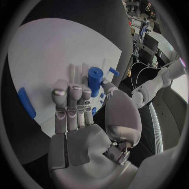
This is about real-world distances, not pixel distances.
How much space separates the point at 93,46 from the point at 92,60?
0.102 ft

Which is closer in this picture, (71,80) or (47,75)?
(47,75)

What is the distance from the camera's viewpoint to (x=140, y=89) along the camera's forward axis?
0.936 feet

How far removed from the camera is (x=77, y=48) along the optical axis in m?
0.088

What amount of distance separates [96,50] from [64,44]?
8.3 cm

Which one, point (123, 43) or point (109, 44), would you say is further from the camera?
point (123, 43)

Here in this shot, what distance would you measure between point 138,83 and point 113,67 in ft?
9.447

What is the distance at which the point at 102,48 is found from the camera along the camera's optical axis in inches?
5.18

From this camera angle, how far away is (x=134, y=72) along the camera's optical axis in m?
2.165

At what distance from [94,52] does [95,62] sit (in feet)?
0.082

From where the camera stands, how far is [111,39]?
13.6 cm

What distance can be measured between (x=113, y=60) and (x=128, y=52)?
0.943 feet

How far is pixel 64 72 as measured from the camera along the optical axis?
0.310 feet

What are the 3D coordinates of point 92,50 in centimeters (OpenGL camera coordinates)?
(-0.3, 8.5, -11.3)

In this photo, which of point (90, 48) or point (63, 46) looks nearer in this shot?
point (63, 46)

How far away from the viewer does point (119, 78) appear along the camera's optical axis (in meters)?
0.508

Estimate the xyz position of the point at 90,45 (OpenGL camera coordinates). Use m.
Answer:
(-0.007, 0.089, -0.101)

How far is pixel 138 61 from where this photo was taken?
2.498ft

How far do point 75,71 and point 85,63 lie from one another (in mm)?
31

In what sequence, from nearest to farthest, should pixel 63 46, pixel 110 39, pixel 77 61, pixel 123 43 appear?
pixel 63 46, pixel 77 61, pixel 110 39, pixel 123 43

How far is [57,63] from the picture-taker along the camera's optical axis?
0.074m

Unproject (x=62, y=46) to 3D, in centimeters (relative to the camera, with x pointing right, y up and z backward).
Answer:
(-5.1, 6.3, -6.6)

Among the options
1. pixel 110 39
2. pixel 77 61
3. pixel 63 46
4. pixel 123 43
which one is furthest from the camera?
pixel 123 43
